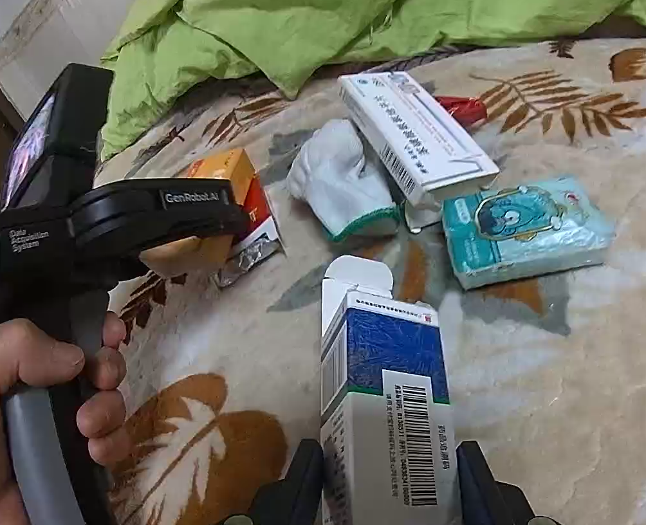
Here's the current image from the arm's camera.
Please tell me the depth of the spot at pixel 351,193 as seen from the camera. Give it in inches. 8.2 inches.
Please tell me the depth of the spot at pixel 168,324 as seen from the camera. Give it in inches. 9.9 inches.
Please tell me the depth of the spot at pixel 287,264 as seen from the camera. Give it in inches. 9.6 inches.
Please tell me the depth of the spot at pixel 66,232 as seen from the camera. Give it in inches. 4.9 inches.
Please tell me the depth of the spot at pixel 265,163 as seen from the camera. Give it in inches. 13.9 inches.
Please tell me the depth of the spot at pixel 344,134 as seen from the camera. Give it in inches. 9.3 inches.
